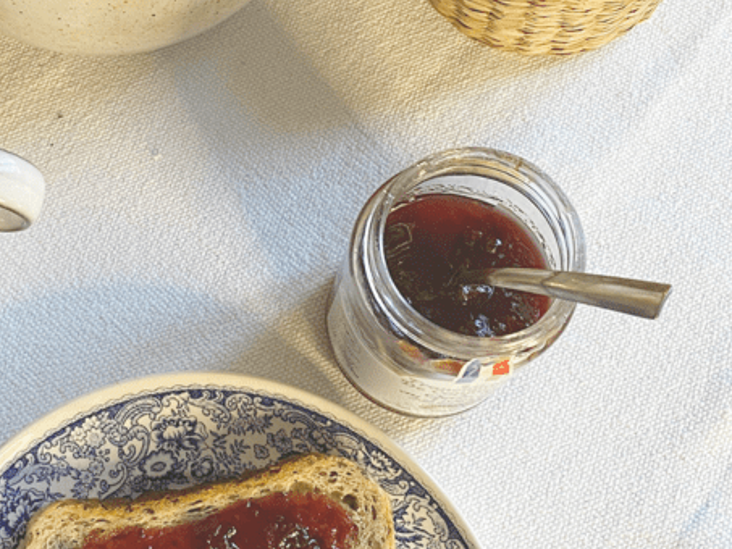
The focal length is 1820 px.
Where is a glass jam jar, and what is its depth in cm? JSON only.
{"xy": [417, 341], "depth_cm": 50.9}
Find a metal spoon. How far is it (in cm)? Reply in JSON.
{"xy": [584, 289], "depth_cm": 49.2}
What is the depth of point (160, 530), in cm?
53.8
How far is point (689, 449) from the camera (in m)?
0.566
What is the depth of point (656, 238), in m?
0.579
